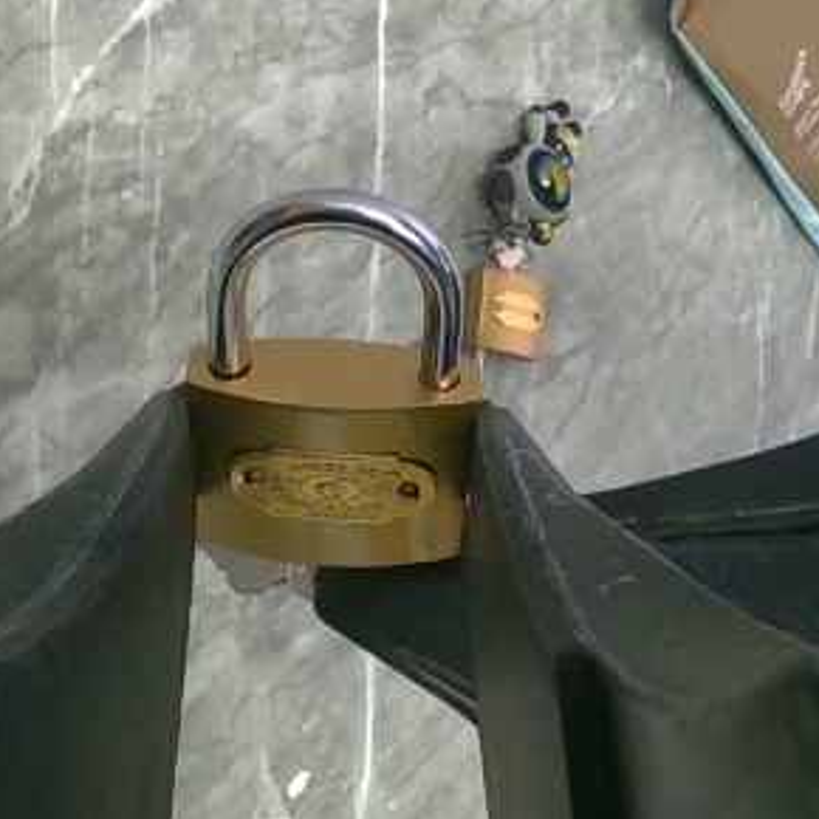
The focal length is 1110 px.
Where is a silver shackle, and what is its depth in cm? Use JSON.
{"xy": [331, 207], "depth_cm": 13.3}
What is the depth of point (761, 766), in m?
0.04
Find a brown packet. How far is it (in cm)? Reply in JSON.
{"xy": [817, 21], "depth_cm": 46.3}
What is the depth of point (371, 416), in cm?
13.6
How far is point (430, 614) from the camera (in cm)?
16.0
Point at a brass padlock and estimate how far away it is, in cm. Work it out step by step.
Pixel: (331, 444)
Edges: (187, 378), (478, 378)
Span in pixels = 478 - 187 = 291 px
Real span ≈ 3.7 cm
Depth = focal length * real span / span in pixels = 1110 * 3.7 / 291 = 14.1 cm
